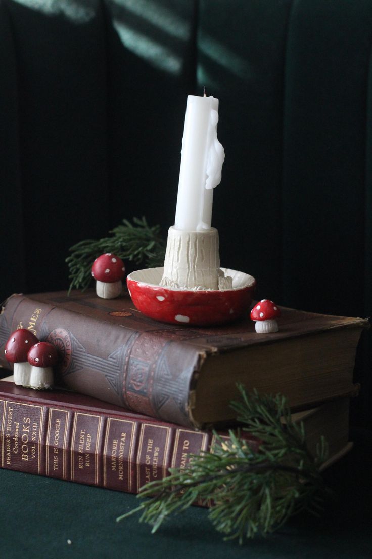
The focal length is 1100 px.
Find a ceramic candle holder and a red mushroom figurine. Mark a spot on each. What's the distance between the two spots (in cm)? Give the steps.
Ceramic candle holder: at (190, 299), depth: about 63.6 cm
Red mushroom figurine: at (20, 354), depth: about 65.7 cm
Offset in the image plane: about 10.7 cm
Depth offset = 65.7 - 63.6 = 2.1 cm
Distance = sqrt(offset in the image plane^2 + depth offset^2) = sqrt(10.7^2 + 2.1^2) = 10.9 cm
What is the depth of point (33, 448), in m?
0.642
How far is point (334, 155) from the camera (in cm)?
72.7
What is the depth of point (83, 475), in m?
0.631
